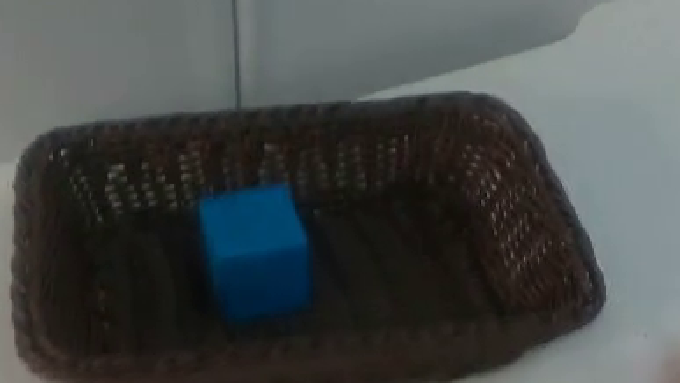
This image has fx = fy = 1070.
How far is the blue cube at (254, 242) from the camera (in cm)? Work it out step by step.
Real span ≈ 6.9 cm
Edges: (245, 191), (268, 317)
Span in pixels = sqrt((268 - 245)^2 + (317 - 191)^2) = 128 px
Distance = focal length * real span / span in pixels = 1070 * 6.9 / 128 = 57.7 cm
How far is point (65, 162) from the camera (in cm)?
61.1
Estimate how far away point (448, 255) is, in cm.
63.1
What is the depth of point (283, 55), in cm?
73.9
